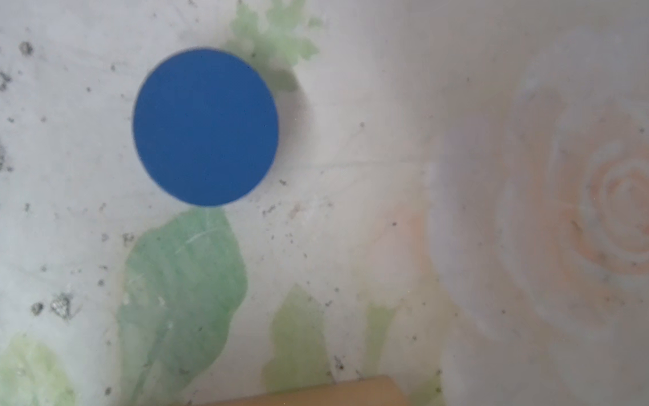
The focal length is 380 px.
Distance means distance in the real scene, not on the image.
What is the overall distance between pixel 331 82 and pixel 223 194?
4.0 centimetres

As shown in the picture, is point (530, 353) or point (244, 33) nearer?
point (244, 33)

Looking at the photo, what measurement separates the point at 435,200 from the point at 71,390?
105 millimetres

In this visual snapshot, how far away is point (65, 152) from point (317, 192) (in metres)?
0.062

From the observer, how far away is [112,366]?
8.8 cm

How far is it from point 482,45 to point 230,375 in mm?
104

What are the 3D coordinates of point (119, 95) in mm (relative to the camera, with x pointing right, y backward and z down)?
(-49, -87, -24)

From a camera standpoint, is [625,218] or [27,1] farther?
[625,218]

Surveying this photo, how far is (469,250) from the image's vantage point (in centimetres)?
11.2

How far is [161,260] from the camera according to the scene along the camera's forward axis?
9.1 centimetres

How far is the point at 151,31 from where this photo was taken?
88 mm

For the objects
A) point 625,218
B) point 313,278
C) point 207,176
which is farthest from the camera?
point 625,218

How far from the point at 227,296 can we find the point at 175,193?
3.1cm

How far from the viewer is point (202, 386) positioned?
0.309 ft

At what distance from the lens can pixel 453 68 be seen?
10.8 centimetres

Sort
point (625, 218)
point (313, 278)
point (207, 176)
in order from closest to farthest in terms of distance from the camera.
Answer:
point (207, 176) < point (313, 278) < point (625, 218)

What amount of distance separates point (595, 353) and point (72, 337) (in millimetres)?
147

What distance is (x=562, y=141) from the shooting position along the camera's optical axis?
11.7cm

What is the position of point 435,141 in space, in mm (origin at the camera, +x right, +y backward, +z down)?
(28, -108, -14)

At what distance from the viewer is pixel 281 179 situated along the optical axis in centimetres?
9.8

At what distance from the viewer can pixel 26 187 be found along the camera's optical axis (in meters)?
0.082

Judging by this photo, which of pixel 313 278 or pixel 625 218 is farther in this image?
pixel 625 218

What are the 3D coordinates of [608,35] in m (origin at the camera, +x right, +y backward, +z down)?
(0.075, -0.119, -0.041)
